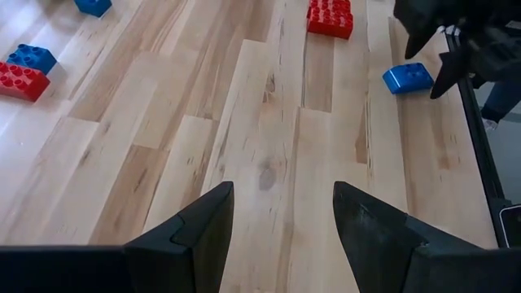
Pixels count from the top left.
Is the blue block at [408, 78] small enough across to fit a 80 millimeters opening? Write 1 for yes and 0 for no.

1

How far does the blue block at [408, 78] extend at its longest?

60 millimeters

I'd like the distance from the camera to the red block at [24, 82].

287 millimeters

